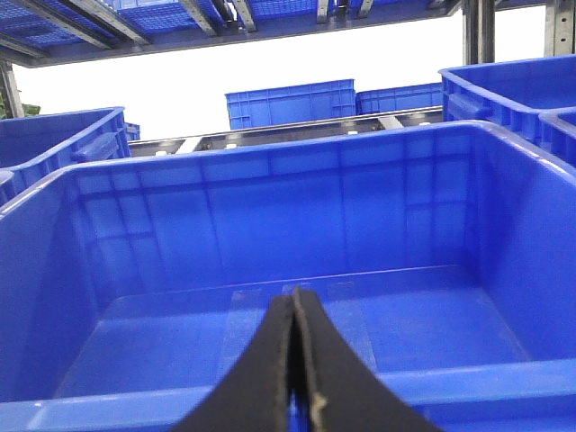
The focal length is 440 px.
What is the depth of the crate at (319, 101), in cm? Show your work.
Actual size ~ 37.8 cm
Edges: (229, 111), (355, 97)
Apparent size = sqrt((355 - 229)**2 + (111 - 97)**2) = 127 px
Depth = focal length * actual size / apparent size = 440 * 37.8 / 127 = 131.0 cm
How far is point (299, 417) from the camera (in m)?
0.101
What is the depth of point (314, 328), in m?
0.093
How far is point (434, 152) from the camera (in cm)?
42.5
